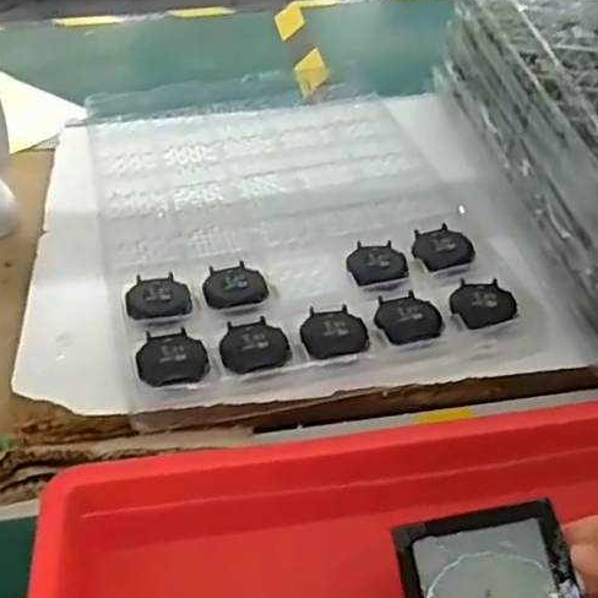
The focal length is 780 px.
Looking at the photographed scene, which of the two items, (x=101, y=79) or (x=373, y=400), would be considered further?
(x=101, y=79)

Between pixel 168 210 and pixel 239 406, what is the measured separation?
23.5 centimetres

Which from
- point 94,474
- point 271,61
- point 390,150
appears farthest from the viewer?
point 271,61

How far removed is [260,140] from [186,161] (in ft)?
0.258

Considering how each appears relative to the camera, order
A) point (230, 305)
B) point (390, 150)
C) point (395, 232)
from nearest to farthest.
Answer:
1. point (230, 305)
2. point (395, 232)
3. point (390, 150)

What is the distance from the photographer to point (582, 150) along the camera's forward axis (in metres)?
0.550

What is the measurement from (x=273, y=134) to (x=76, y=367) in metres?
0.344

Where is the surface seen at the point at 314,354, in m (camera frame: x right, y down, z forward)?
(0.011, 0.039, 0.553)

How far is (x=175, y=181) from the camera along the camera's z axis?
72.7 cm

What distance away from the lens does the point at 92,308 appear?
0.592 metres

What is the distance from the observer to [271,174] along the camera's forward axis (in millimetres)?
735

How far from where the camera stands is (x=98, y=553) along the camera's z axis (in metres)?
0.430

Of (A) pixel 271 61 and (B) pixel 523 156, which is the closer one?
(B) pixel 523 156

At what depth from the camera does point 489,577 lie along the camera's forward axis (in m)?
0.376

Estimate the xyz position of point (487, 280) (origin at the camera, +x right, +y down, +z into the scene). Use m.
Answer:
(0.149, -0.015, 0.621)

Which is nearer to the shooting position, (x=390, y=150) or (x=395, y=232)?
(x=395, y=232)

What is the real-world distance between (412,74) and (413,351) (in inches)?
17.10

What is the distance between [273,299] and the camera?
1.946 feet

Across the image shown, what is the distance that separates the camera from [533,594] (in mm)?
368

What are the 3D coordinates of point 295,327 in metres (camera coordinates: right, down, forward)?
(-0.002, 0.021, 0.568)

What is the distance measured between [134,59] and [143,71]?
0.023 meters

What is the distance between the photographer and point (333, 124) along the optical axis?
2.607ft

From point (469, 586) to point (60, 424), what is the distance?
28.2cm
